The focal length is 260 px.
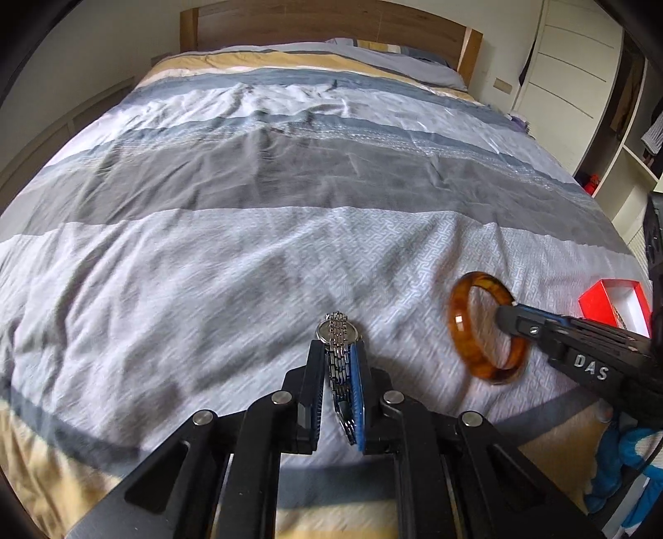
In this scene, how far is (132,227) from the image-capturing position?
6.53 inches

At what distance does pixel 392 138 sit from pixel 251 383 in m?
0.365

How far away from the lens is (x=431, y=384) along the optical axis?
0.417 ft

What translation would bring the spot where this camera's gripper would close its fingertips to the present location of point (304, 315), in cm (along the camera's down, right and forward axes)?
(-1.6, -1.8, 1.3)

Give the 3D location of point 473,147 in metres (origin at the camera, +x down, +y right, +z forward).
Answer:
(-0.255, 0.258, 0.385)

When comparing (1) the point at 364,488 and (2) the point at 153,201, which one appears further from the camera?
(2) the point at 153,201

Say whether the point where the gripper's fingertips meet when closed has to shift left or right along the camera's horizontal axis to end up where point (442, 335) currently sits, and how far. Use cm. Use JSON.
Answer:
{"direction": "right", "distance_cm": 6.6}

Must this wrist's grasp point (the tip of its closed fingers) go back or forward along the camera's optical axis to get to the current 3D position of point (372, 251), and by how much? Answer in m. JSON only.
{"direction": "forward", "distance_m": 0.049}

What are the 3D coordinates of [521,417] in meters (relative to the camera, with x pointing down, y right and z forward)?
(0.089, 0.122, 0.118)

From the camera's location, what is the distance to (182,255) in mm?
155

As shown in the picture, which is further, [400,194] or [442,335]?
[400,194]

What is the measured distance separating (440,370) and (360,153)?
254mm

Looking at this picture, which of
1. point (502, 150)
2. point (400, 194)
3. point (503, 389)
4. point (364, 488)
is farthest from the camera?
point (502, 150)

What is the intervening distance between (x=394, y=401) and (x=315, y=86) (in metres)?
0.715

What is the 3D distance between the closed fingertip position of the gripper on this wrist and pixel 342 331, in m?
0.010

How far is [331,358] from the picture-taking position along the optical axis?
0.120 meters

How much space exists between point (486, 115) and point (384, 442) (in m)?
1.116

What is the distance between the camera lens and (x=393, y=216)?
8.10 inches

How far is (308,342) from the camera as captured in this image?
0.134 meters

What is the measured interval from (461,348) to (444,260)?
78 mm

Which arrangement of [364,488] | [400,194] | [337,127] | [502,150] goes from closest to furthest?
[364,488] → [400,194] → [337,127] → [502,150]

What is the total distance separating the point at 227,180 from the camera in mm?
210

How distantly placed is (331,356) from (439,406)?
6.6cm

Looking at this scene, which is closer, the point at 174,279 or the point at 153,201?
the point at 174,279

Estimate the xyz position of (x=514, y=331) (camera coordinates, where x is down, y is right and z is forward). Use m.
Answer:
(0.033, 0.119, 0.140)

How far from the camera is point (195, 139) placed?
0.271 meters

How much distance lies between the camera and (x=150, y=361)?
110 mm
